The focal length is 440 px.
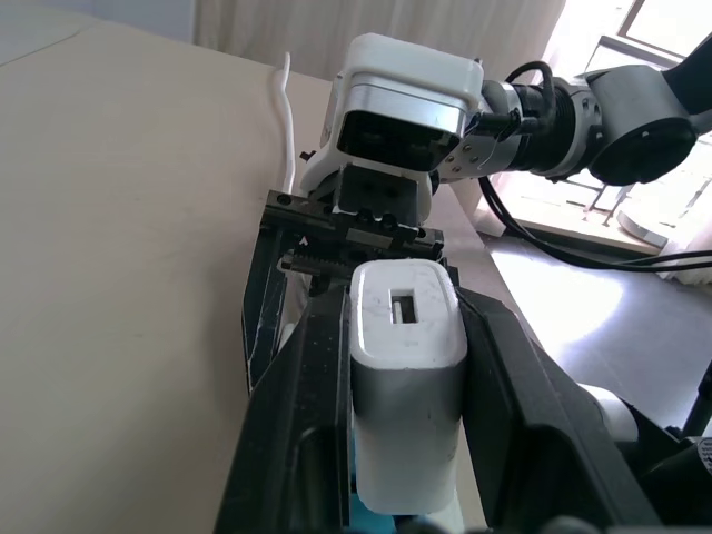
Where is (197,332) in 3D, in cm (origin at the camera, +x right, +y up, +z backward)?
(-6.8, -2.7, -18.8)

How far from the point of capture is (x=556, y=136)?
0.29 m

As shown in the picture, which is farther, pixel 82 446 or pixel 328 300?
pixel 82 446

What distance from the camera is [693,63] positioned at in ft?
0.90

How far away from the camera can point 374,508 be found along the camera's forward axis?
98 millimetres

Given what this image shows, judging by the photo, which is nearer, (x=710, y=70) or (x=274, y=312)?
(x=274, y=312)

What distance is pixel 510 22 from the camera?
1.20 metres

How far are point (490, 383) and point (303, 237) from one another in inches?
4.49

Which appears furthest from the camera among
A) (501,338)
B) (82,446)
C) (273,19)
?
(273,19)

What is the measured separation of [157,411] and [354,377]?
10.9cm

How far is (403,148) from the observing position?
14.9cm

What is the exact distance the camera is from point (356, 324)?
0.274 ft

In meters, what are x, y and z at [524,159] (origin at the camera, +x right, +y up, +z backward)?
(0.115, 0.075, -0.297)

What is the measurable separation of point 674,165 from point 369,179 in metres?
0.25

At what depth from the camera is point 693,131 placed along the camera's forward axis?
0.28m

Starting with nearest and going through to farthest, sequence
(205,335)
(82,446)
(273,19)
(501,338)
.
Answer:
1. (501,338)
2. (82,446)
3. (205,335)
4. (273,19)

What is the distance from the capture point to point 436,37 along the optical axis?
1.20 meters

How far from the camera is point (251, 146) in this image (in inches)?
14.17

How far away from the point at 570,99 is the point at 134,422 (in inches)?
11.94

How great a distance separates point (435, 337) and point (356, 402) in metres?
0.02

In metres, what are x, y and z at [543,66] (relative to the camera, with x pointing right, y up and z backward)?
(0.122, 0.132, -0.282)

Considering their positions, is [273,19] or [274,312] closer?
[274,312]
